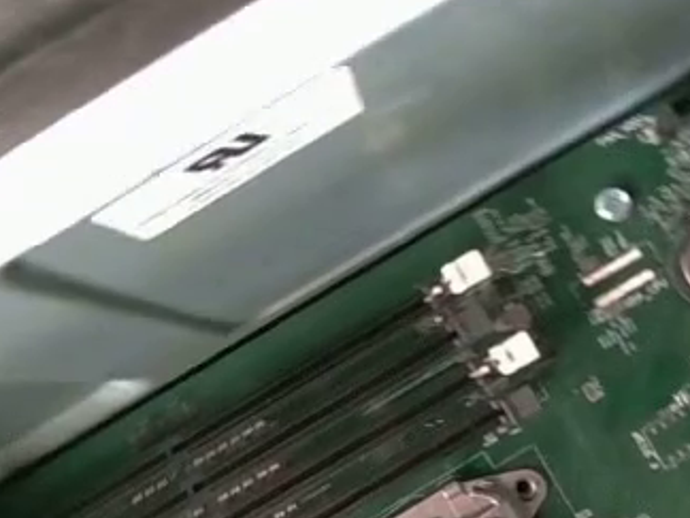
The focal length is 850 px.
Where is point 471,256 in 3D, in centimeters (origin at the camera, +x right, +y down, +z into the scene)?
(2.7, 0.0, 18.0)

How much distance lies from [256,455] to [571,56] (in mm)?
113

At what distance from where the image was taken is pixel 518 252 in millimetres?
199

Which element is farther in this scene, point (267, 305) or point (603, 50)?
point (267, 305)

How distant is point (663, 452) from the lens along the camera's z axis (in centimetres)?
18.9

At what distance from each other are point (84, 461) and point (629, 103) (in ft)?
0.503

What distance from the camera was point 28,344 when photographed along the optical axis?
0.391 feet

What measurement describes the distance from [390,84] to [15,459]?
14.3 cm

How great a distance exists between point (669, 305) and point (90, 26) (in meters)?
0.170

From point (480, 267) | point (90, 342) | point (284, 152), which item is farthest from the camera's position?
point (480, 267)

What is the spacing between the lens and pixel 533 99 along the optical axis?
0.144 metres

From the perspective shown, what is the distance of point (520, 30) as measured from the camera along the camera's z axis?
10.7 cm

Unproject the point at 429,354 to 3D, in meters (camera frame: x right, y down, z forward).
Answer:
(0.019, 0.022, 0.192)

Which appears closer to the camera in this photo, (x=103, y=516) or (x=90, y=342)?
(x=90, y=342)

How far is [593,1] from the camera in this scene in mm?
112

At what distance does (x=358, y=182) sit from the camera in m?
0.134

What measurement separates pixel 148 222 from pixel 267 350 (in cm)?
10.6

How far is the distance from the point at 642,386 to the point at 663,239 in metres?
0.035

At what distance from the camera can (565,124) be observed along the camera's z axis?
0.179 metres

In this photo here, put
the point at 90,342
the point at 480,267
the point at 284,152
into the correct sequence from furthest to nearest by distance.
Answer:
the point at 480,267, the point at 90,342, the point at 284,152

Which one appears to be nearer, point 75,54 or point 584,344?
point 75,54

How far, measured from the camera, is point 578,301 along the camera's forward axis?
0.644ft

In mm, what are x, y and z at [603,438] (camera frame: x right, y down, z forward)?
(61, 42, 191)
